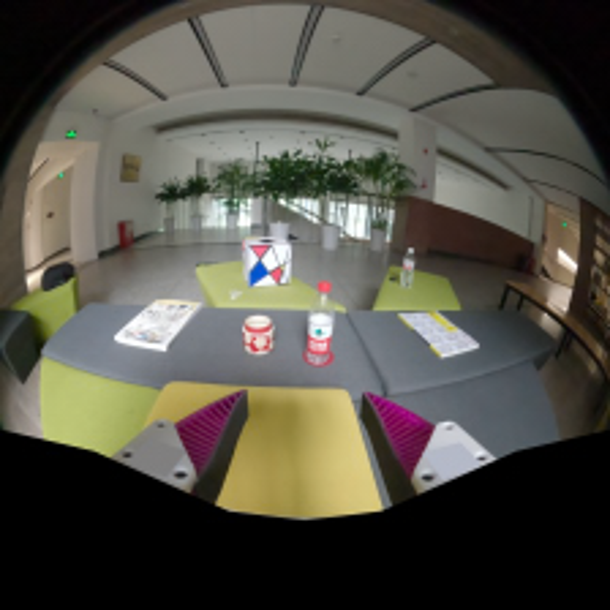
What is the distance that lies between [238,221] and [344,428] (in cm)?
637.5

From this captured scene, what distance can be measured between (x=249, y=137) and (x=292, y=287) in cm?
685.1

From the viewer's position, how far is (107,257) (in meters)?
3.301

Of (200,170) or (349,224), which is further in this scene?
(200,170)

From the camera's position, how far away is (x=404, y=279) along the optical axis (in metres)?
1.314

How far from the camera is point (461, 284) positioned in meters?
2.902

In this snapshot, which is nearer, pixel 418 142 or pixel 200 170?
pixel 418 142

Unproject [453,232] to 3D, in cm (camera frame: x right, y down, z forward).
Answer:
(345.9, -166.7, 460.0)

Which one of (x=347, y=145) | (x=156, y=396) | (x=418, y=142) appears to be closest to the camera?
(x=156, y=396)

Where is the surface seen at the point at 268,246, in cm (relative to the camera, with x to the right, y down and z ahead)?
(-17.4, -27.1, 108.9)

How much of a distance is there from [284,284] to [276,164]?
295.6 centimetres

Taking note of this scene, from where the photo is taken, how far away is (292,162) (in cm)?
330.9

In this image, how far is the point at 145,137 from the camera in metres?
3.619

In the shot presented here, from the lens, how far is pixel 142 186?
4.288 meters

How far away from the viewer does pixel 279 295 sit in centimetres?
107.6

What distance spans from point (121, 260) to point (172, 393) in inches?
157.46

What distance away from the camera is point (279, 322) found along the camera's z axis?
862 millimetres

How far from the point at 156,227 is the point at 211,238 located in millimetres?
2451

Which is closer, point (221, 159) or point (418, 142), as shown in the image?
point (418, 142)

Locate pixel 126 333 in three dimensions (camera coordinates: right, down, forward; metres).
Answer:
(-0.629, 0.104, 0.656)

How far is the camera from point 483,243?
4833 mm

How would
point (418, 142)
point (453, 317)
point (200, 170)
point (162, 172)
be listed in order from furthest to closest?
1. point (200, 170)
2. point (162, 172)
3. point (418, 142)
4. point (453, 317)

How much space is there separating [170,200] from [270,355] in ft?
20.573
